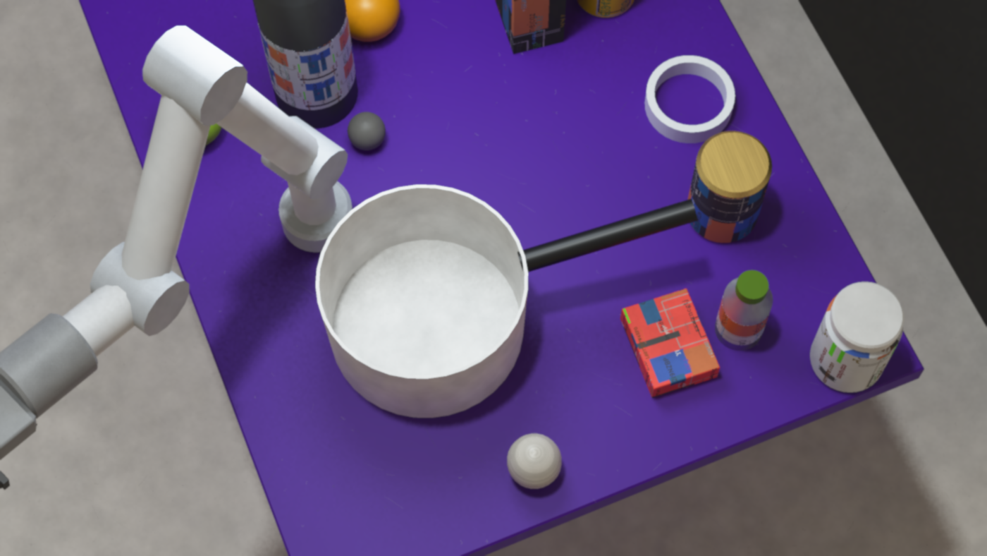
What's the depth to the jar at pixel (857, 336)? Report lengths in cm.
Somewhere near 163 centimeters.

In this picture, how far from the camera is the ball at pixel (366, 130)? Report lengths in cm.
That's 181 centimeters.

What distance separates the pot at pixel (441, 293) from the camera? Report lengths in cm.
That's 177 centimeters.

If you stretched a string from the jar at pixel (857, 336) straight to pixel (390, 232), how long would it be? Report lengths in cm.
About 47 centimeters apart.

what is distance of pixel (39, 338) to the camera
Report lengths in cm.
142 centimeters from the camera.

Tell me the distance from the viewpoint to pixel (390, 232). Report lengths in cm.
I'd estimate 176 centimeters.

Could you estimate how far pixel (244, 528) is from the camera? Report lengths in cm.
Roughly 230 centimeters from the viewpoint.

